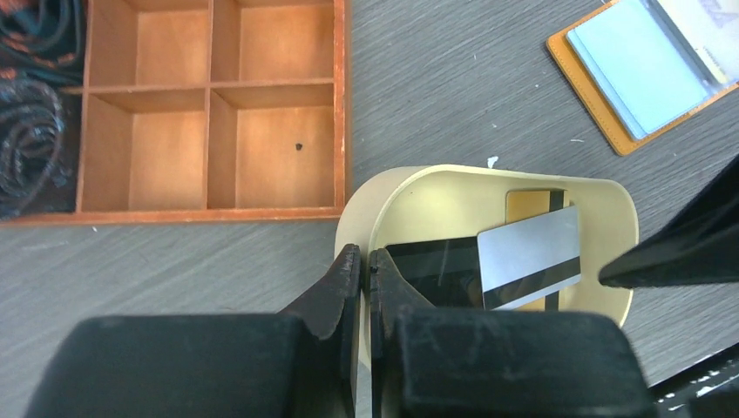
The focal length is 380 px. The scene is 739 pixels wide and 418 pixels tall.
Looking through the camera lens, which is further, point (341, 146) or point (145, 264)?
point (145, 264)

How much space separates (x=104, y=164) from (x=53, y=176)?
0.036 metres

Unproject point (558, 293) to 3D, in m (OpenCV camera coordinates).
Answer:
(0.123, 0.054, 0.244)

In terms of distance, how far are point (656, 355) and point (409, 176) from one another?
0.246m

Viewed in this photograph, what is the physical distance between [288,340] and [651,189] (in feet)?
1.043

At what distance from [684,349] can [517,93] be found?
0.216 m

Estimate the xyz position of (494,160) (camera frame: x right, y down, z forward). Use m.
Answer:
(0.093, -0.038, 0.278)

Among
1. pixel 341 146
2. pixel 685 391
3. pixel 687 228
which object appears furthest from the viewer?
pixel 685 391

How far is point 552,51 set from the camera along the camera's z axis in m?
0.277

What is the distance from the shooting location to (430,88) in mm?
285

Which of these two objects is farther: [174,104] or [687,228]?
[174,104]

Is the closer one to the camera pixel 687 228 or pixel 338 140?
pixel 687 228

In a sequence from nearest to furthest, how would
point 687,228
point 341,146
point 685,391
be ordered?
point 687,228, point 341,146, point 685,391

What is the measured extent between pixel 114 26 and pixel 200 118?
86 mm

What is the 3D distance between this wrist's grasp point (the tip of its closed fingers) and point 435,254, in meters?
0.064

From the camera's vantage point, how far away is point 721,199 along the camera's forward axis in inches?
5.16

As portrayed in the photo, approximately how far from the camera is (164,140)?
0.945 feet

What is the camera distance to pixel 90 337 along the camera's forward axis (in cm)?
3.3

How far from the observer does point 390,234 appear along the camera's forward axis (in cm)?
18.8

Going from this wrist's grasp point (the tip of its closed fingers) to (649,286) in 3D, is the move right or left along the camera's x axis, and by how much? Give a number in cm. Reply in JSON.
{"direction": "right", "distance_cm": 10.0}

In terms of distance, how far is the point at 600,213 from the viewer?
0.235 meters

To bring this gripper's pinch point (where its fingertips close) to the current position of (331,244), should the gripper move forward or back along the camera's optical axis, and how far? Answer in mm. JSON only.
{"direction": "forward", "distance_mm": 129}

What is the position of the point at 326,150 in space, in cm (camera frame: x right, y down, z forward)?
(-3.2, -4.6, 28.1)

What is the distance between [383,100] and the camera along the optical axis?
286 millimetres

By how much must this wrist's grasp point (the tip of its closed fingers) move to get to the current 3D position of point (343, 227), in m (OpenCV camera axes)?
(-0.009, -0.011, 0.017)

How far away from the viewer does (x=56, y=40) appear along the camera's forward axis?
0.782 ft

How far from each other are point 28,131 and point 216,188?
0.135 m
